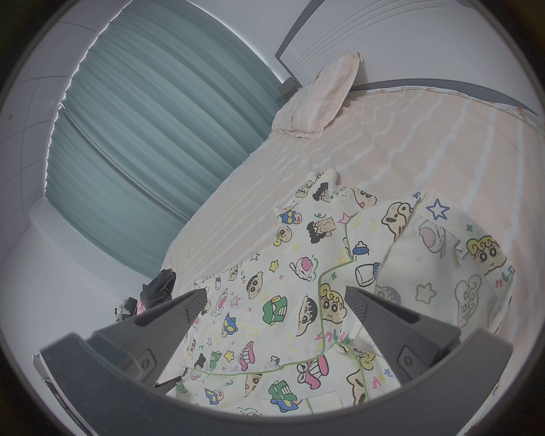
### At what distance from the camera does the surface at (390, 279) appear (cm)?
12.4

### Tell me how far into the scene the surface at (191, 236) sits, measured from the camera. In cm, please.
87.7

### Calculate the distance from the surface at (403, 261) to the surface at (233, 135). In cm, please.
149.7

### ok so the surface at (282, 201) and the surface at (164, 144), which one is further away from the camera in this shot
surface at (164, 144)

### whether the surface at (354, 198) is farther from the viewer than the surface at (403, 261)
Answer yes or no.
Yes.

